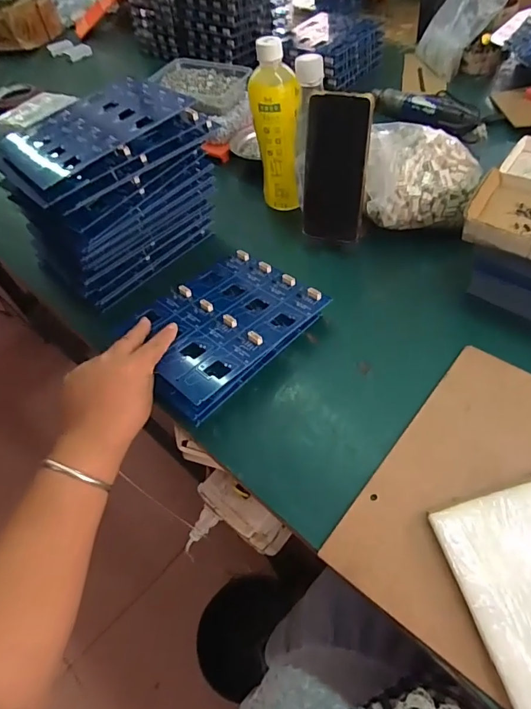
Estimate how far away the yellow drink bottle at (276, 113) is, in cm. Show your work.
Opposite edges: (273, 36), (273, 209)
Physical size parallel to the image plane ≈ 22.7 cm
Size in the image = 209 - 36 = 173 px
Focal length ≈ 440 px
Depth = focal length · physical size / size in the image = 440 · 22.7 / 173 = 57.7 cm
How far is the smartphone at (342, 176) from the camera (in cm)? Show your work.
Opposite edges: (343, 92), (331, 242)
Physical size parallel to the image plane ≈ 18.8 cm
Size in the image = √((343 - 331)² + (242 - 92)²) = 150 px
Depth = focal length · physical size / size in the image = 440 · 18.8 / 150 = 55.1 cm
